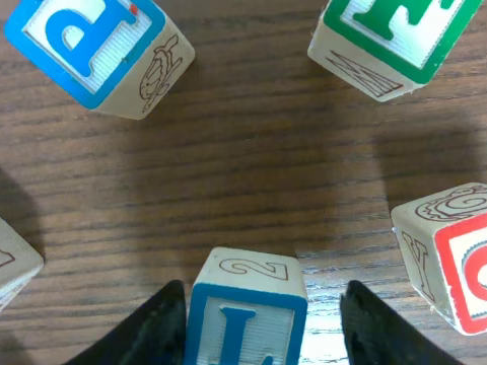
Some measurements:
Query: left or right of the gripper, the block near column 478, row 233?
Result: right
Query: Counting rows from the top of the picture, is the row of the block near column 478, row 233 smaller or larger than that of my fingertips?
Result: smaller
